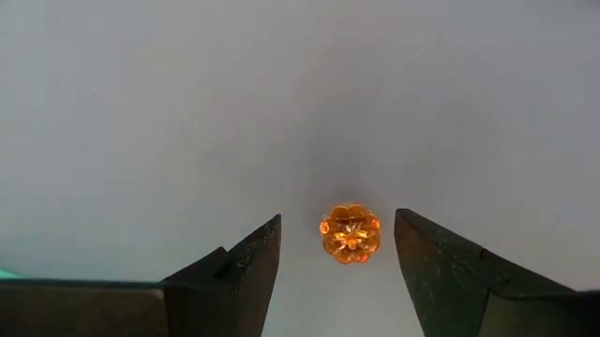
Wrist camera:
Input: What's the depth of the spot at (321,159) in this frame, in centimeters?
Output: approximately 12.1 cm
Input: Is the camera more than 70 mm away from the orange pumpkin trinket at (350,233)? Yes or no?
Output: yes
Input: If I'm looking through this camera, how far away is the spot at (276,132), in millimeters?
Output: approximately 121 mm
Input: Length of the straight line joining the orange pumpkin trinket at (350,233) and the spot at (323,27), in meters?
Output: approximately 0.078 m
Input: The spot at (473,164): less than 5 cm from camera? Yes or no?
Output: no
